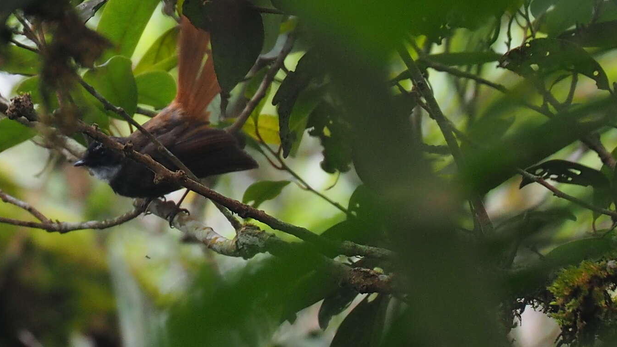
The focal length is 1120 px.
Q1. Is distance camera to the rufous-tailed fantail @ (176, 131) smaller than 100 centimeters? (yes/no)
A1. yes

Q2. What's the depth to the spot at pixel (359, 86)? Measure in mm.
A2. around 270 millimeters

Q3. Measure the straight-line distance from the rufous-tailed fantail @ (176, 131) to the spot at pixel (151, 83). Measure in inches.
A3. around 5.8 inches

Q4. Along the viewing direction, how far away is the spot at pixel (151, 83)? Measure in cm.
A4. around 56.0 centimeters

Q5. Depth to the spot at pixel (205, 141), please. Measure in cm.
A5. around 68.0 centimeters

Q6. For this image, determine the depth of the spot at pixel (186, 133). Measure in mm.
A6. around 698 millimeters

